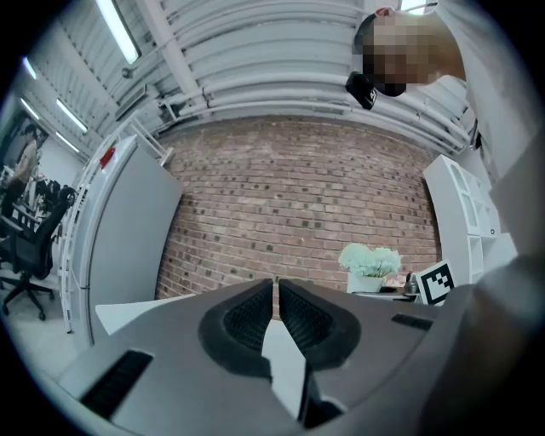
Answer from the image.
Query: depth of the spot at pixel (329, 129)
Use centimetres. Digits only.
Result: 105.8
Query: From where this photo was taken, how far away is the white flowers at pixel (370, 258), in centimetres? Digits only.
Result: 18.9
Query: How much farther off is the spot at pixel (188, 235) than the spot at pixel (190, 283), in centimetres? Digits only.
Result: 11.7
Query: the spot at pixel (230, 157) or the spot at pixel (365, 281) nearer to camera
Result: spot at pixel (365, 281)
